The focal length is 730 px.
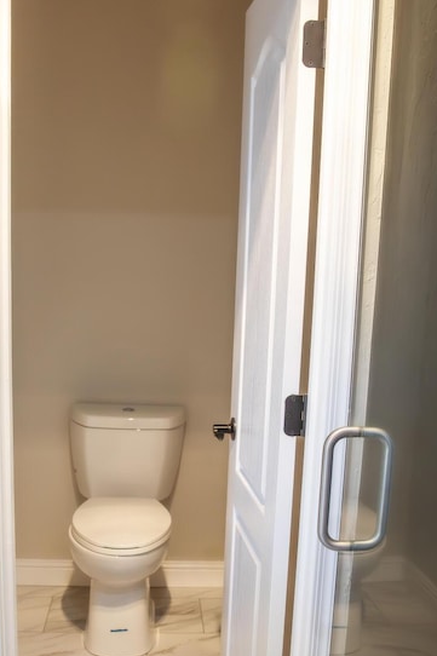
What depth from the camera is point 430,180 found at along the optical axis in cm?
124

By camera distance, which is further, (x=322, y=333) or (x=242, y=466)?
(x=242, y=466)

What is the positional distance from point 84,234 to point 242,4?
100 centimetres

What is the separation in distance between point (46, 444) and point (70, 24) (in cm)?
157

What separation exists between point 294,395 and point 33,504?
1769mm

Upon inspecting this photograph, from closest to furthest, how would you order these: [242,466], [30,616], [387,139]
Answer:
[387,139], [242,466], [30,616]

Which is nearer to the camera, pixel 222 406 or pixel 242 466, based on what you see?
pixel 242 466

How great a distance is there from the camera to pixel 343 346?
1.46 meters

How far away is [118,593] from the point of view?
245cm

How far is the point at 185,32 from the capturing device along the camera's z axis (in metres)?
2.78

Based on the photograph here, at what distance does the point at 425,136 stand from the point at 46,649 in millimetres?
2120

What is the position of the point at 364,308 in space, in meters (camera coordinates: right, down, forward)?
(0.28, -0.04, 1.46)

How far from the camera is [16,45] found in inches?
108

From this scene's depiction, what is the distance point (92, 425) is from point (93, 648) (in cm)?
80

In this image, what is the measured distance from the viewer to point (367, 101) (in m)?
1.44

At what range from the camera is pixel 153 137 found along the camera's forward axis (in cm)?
282

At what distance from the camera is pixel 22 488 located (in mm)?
2908

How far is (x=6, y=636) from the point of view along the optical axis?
144 centimetres

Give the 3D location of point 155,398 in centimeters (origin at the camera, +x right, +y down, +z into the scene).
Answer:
(-25, 29, 290)

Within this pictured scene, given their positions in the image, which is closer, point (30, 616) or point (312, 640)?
point (312, 640)

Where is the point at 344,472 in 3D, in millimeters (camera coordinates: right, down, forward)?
(253, 293, 1464)

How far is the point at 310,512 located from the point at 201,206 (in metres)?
1.61

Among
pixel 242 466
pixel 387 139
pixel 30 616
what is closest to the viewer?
pixel 387 139
